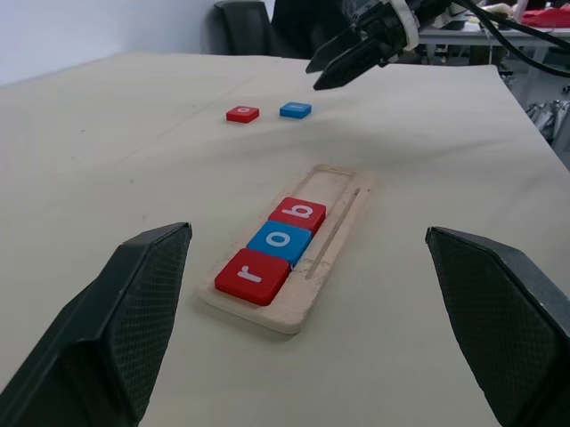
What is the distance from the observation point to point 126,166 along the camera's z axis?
34.2cm

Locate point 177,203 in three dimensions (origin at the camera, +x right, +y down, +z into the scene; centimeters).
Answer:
(-8.8, -1.0, 28.3)

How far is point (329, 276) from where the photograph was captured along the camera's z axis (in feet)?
0.709

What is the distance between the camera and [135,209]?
279 millimetres

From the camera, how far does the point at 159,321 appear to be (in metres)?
0.078

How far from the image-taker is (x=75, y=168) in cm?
34.3

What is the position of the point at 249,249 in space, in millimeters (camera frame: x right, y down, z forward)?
(-22, 20, 210)

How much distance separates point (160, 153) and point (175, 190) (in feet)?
0.288

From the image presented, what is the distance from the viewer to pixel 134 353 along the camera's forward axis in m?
0.065

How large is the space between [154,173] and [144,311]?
0.282 meters

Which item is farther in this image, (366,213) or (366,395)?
(366,213)

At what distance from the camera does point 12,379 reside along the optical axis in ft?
0.173

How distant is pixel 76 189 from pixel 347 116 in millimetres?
314

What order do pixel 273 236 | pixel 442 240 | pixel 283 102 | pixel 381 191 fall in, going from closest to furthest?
pixel 442 240, pixel 273 236, pixel 381 191, pixel 283 102

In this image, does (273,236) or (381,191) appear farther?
(381,191)

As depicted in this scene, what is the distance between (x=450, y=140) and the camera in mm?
376

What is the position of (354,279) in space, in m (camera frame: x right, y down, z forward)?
(0.041, 0.039, 0.213)

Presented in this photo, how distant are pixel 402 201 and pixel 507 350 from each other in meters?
0.223

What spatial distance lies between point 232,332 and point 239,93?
0.438m

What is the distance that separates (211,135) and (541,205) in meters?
0.327

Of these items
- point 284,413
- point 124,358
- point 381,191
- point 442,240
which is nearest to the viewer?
point 124,358

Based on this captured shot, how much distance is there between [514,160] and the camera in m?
0.339

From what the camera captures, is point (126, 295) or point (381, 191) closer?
point (126, 295)
